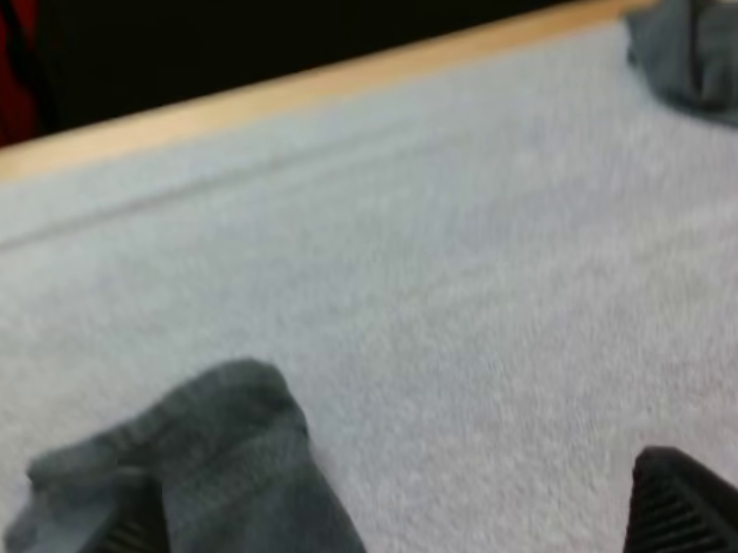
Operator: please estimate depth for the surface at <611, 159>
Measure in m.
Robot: 0.556 meters
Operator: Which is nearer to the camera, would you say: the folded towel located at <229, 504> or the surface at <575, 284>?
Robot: the folded towel located at <229, 504>
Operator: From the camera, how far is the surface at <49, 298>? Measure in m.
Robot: 0.524 meters
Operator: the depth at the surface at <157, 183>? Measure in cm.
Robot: 60.3 centimeters
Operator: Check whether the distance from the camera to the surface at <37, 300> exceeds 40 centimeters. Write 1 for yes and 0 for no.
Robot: 1
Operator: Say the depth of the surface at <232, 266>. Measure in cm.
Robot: 52.6 centimeters
